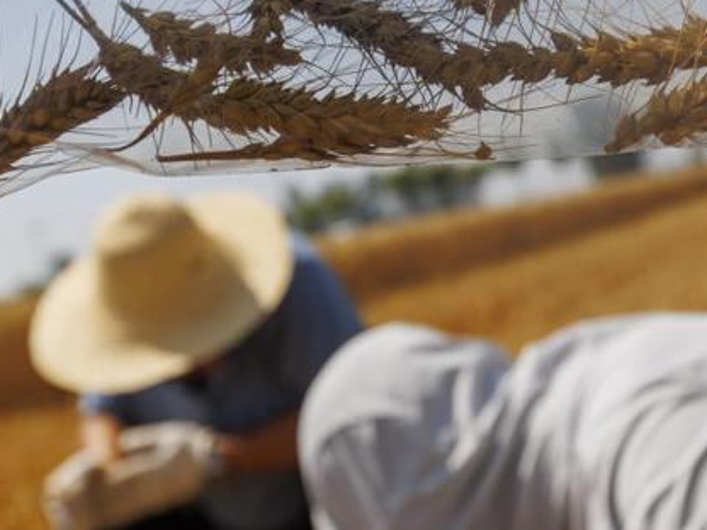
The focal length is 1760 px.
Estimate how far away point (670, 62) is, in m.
0.990
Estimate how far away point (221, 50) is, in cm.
100.6
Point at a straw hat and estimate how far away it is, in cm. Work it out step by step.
Location: (160, 293)
Opposite edges: (34, 364), (282, 225)
Span in the image = √((282 − 34)² + (364 − 225)²) = 284 px
Actual span ≈ 38.0 cm
Distance = focal length × actual span / span in the image = 1760 × 38.0 / 284 = 235.5 cm
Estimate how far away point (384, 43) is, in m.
1.004
